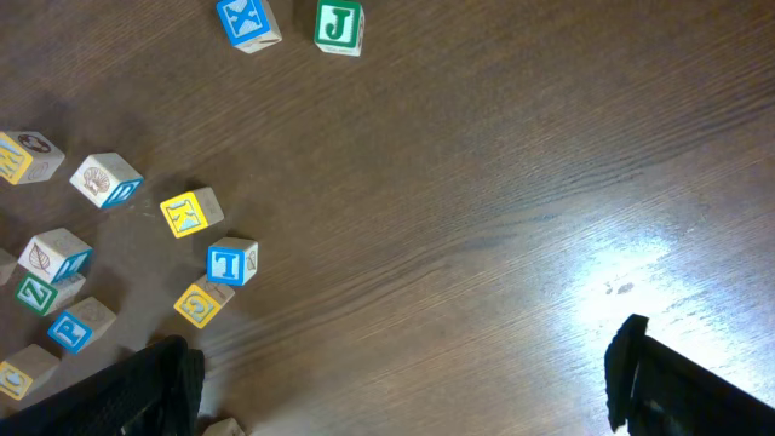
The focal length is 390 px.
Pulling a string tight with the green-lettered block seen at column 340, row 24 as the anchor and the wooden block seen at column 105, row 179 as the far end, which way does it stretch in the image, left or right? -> left
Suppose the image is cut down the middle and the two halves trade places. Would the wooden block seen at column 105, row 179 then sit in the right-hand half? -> yes
